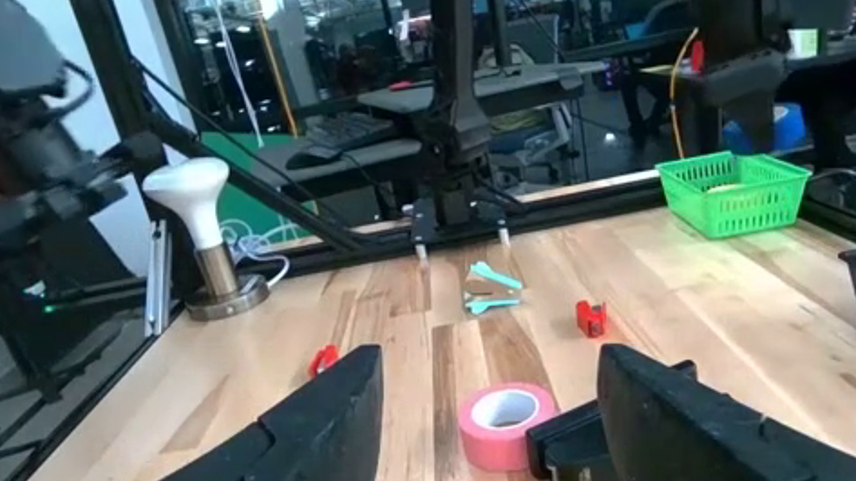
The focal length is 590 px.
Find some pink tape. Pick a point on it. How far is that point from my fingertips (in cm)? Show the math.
Where the fingertips would meet: pixel (502, 370), depth: about 10.9 cm
Pink tape: pixel (505, 427), depth: about 35.0 cm
Ahead = object depth - fingertip depth = 35.0 - 10.9 = 24.1 cm
Right of the fingertips: about 2.5 cm
Down from the fingertips: about 7.5 cm
Total distance = sqrt(ahead^2 + right^2 + down^2) = sqrt(24.1^2 + 2.5^2 + 7.5^2) = 25.4 cm
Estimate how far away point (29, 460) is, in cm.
47.0
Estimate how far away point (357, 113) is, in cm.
155.3
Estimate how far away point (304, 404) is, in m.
0.079
